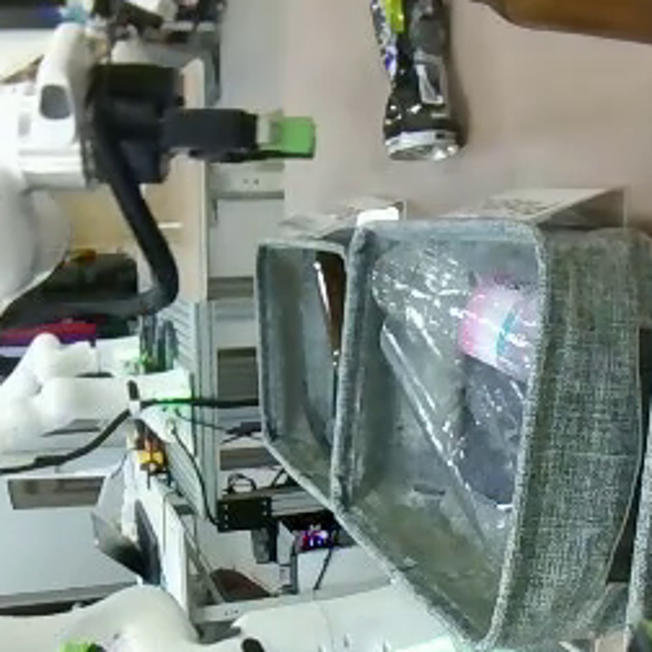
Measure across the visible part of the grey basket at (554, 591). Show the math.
Physical span ≈ 22.1 cm
Edges: (473, 639), (508, 222)
Span in pixels = √((508 - 473)² + (639 - 222)²) = 418 px
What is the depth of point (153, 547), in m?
2.63
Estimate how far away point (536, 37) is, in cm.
56.9
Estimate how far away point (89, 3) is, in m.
4.30
